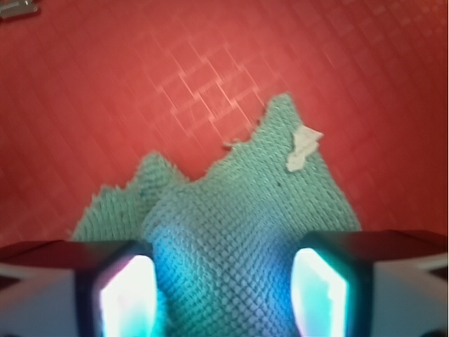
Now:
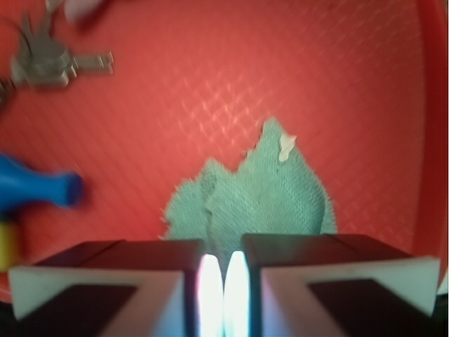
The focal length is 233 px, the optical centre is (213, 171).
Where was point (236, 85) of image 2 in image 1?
[240, 44]
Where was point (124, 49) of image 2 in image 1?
out of view
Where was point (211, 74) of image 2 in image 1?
[199, 24]
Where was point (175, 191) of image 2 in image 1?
moved
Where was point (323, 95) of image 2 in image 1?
[372, 74]
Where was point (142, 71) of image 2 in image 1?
[85, 13]
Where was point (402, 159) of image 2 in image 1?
out of view
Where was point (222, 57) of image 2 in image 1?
out of view
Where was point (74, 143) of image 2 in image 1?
out of view
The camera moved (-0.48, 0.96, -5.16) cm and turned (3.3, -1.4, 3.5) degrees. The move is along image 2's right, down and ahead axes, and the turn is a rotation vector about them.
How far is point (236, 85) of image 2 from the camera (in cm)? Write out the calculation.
Match in image 1: (240, 44)
Lens distortion: small
Without the rotation = (240, 44) rotated by (-3.3, 1.4, -3.5) degrees = (238, 59)
Disparity in y = 59 - 85 = -26 px
Pixels from centre = 59 - 171 = -112 px
Depth = (focal length * move down - pixels from centre * move ahead) / disparity = (233 * 0.96 - (-112) * (-5.16)) / (-26) = (223.68 - 577.92) / (-26) = -354.24 / (-26) = 13.6 cm
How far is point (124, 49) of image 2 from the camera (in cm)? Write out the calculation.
Match in image 1: out of view, so can't triangulate
Depth: about 13.0 cm
